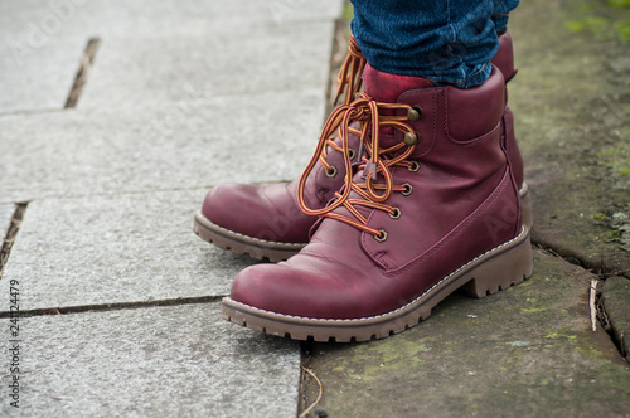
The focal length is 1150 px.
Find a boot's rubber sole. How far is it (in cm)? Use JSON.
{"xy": [294, 248], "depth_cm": 101.2}
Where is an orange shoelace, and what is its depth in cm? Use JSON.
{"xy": [368, 165], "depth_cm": 93.7}
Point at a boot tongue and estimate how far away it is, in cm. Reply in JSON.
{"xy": [389, 84], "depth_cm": 91.7}
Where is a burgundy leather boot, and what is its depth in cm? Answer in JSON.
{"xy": [280, 204], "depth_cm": 101.5}
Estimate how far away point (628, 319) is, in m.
0.898
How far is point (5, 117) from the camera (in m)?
1.414
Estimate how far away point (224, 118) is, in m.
1.357
